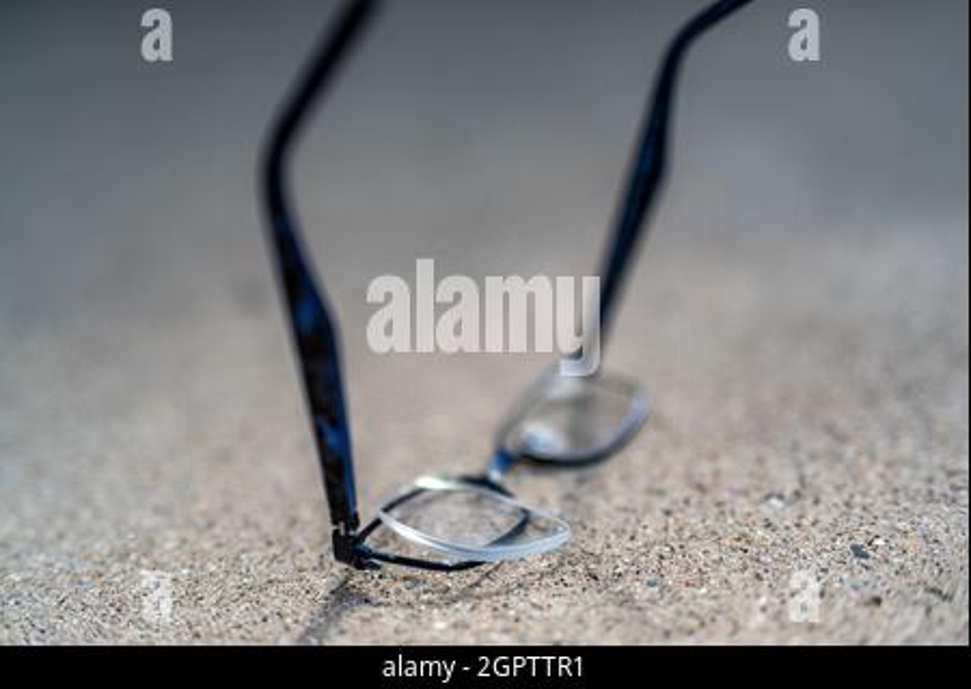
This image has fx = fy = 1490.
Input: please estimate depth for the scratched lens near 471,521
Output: 14.4 in
